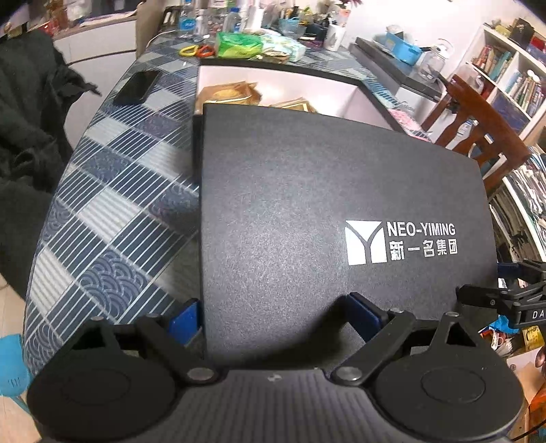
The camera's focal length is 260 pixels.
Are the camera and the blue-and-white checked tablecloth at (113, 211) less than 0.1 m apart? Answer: No
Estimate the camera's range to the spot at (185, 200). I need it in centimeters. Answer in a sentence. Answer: Seen from the camera, the spot at (185, 200) lies at a depth of 32.3 cm.
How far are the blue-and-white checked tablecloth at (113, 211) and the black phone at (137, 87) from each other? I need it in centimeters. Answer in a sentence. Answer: Measured point to point, the blue-and-white checked tablecloth at (113, 211) and the black phone at (137, 87) are 34.0 cm apart.
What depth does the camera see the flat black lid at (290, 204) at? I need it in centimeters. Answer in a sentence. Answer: From the viewpoint of this photo, the flat black lid at (290, 204) is 15.2 cm away.
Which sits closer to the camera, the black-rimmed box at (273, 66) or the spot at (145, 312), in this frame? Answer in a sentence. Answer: For the black-rimmed box at (273, 66) versus the spot at (145, 312), closer to the camera is the spot at (145, 312).
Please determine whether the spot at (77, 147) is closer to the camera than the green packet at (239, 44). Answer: Yes
